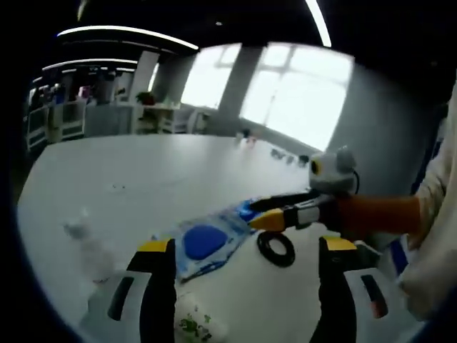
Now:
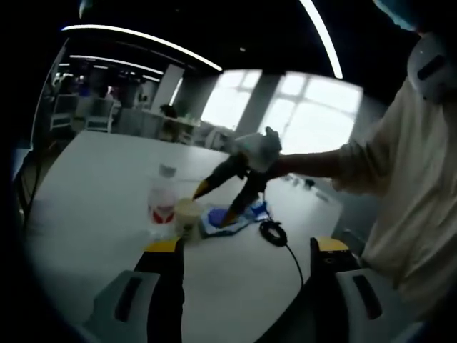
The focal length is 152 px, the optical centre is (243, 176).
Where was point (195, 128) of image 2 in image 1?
[175, 111]
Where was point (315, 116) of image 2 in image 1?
[304, 86]
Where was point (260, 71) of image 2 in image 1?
[239, 44]
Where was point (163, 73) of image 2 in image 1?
[137, 62]
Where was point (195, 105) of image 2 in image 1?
[173, 88]
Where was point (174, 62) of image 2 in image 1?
[148, 48]
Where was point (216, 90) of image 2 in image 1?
[193, 70]
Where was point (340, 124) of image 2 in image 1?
[331, 93]
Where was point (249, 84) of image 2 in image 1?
[228, 60]
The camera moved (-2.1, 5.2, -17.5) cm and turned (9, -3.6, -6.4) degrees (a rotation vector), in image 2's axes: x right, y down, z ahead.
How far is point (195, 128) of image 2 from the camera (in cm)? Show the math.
Match in image 1: (175, 111)
Lens distortion: too large to triangulate
Depth ≈ 295.5 cm
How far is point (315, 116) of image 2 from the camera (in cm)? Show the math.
Match in image 1: (304, 86)
Lens distortion: too large to triangulate
Depth ≈ 232.9 cm
